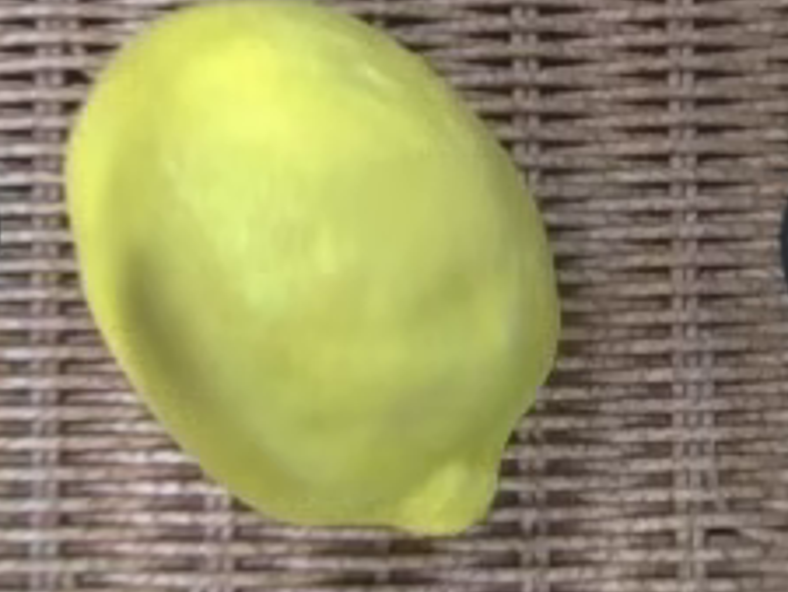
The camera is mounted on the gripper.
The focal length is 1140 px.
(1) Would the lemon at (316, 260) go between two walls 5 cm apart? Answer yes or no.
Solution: No
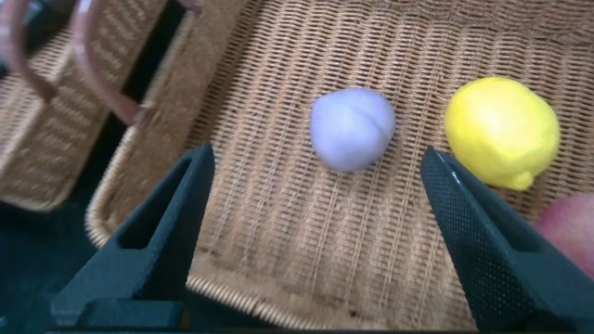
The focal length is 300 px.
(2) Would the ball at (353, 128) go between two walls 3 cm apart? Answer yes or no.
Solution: No
